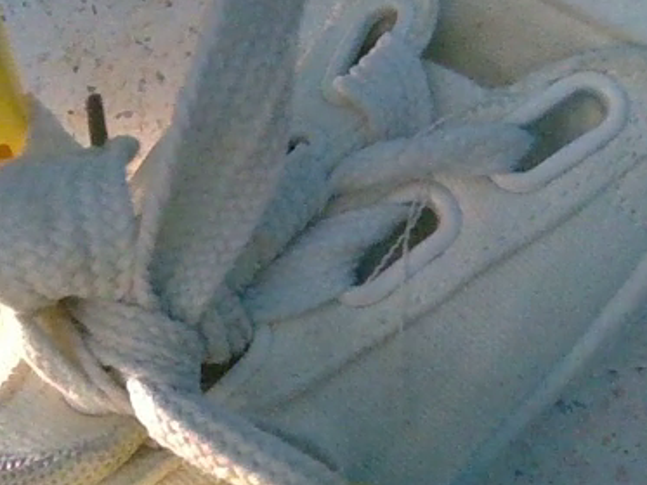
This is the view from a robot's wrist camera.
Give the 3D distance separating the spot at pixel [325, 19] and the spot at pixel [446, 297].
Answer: Roughly 2 in.
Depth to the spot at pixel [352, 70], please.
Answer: Maybe 5 in.
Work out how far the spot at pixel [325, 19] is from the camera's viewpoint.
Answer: About 5 in.
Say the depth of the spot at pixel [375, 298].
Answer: Depth: 4 in.
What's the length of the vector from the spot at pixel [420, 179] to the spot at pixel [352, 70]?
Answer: Approximately 1 in.
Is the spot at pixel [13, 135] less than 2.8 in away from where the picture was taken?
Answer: No
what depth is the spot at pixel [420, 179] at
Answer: Estimated at 4 in.
